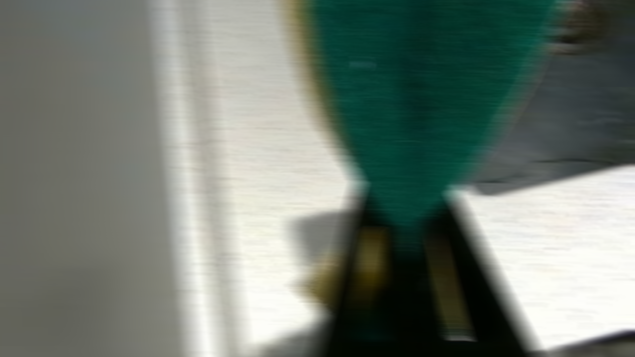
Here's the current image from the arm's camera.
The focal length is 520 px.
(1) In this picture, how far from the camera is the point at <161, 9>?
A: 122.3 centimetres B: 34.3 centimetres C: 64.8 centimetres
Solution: B
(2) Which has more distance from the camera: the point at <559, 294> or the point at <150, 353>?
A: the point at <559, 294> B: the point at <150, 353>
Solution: A
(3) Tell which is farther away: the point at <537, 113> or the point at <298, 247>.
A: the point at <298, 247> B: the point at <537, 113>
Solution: B
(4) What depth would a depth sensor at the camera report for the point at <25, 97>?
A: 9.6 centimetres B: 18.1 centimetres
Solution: B
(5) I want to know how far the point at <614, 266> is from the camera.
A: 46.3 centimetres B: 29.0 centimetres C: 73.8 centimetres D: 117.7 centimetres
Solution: B
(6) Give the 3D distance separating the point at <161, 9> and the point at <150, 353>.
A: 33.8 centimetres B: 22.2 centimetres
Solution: B
